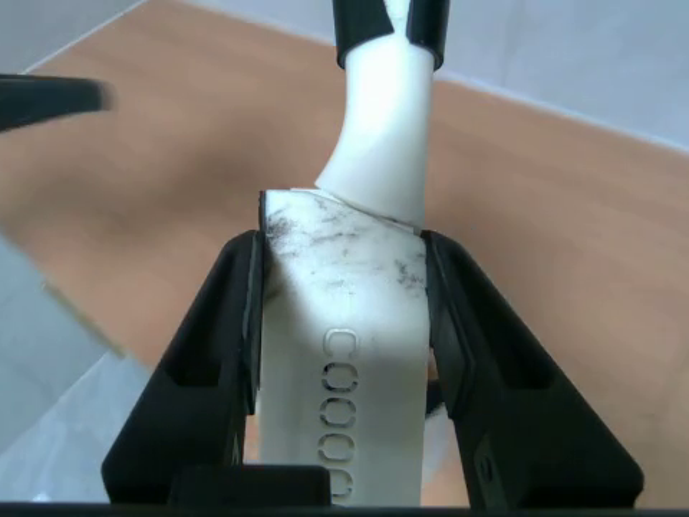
What's the distance from my viewpoint to the spot at column 346, row 287?
4.5 inches from the camera.
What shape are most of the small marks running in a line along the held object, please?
Most of them are rounded, oval rings.
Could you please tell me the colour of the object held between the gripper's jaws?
White, with dark smudges
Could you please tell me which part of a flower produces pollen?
The anther
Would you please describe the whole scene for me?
A black gripper is holding a scuffed white object with a row of rounded marks, and its narrower upper part meets a black piece at the top. Behind it is a blurry, light brown wood-toned surface. Pale grey areas can be seen around that surface.
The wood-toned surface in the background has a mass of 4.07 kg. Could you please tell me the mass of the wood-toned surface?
The wood-toned surface has a mass of 4.07 kg.
